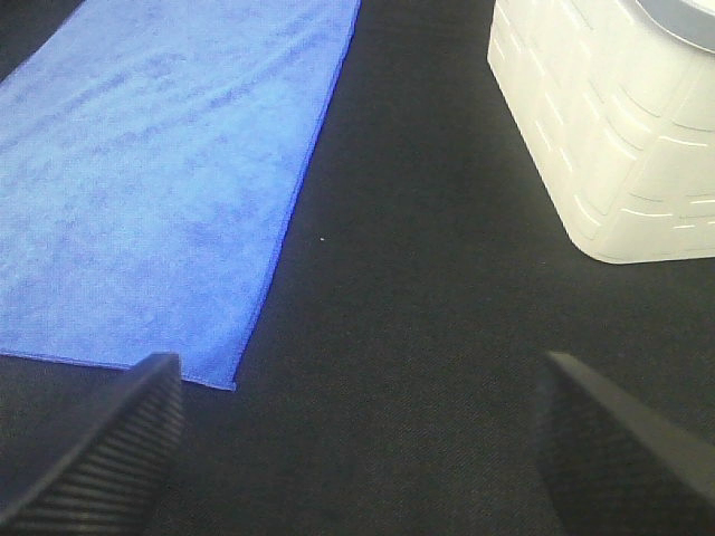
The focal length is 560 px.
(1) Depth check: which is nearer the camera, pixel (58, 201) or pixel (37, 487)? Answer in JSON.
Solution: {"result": "pixel (37, 487)"}
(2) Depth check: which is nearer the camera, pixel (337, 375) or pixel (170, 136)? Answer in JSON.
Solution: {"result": "pixel (337, 375)"}
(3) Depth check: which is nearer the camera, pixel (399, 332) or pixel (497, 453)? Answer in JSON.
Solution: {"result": "pixel (497, 453)"}
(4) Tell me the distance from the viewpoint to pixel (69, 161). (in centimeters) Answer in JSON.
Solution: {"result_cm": 51.2}
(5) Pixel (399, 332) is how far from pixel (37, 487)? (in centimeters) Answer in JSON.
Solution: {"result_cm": 34.9}
